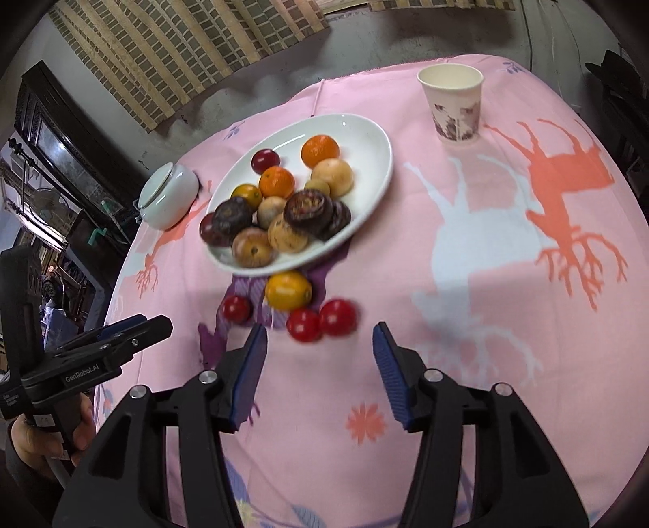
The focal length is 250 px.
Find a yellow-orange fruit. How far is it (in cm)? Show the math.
Location: (288, 291)
Endpoints: (264, 297), (311, 287)
Size in the image = sqrt((311 - 264)^2 + (297 - 287)^2) = 48 px
Real size: about 4.2 cm
Distance from the camera = focal length * real size / size in the image = 250 * 4.2 / 48 = 21.9 cm
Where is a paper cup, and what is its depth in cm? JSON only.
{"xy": [453, 104], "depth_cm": 18.0}
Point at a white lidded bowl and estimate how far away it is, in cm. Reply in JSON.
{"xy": [168, 195], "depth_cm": 37.4}
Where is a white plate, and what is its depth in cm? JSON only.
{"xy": [373, 171], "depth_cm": 25.4}
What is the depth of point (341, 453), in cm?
15.3
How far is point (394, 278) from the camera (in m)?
0.203
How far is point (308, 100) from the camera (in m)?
0.413
